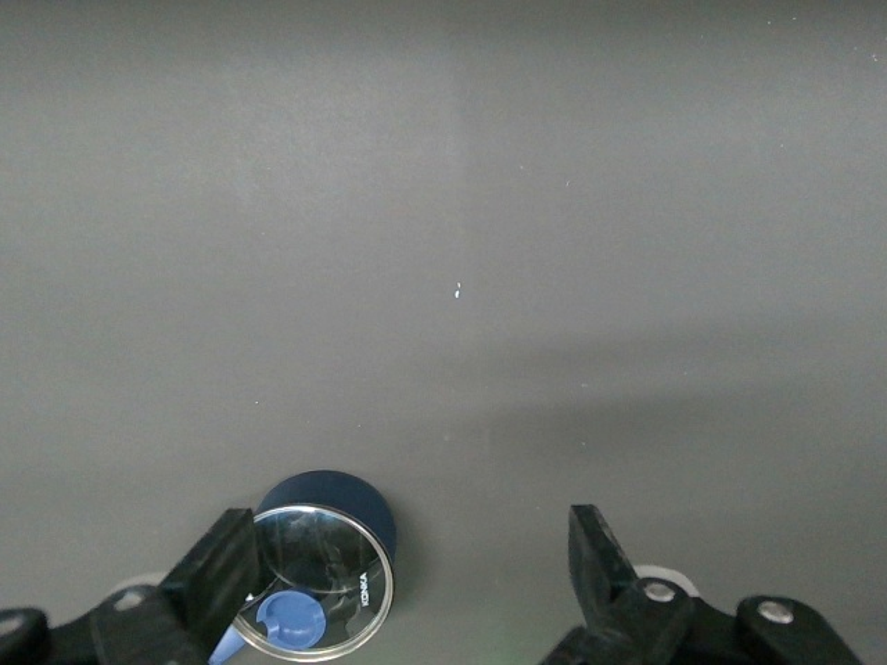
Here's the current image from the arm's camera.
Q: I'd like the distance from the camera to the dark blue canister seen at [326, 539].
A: The z-distance from the camera to the dark blue canister seen at [326, 539] is 51.6 centimetres.
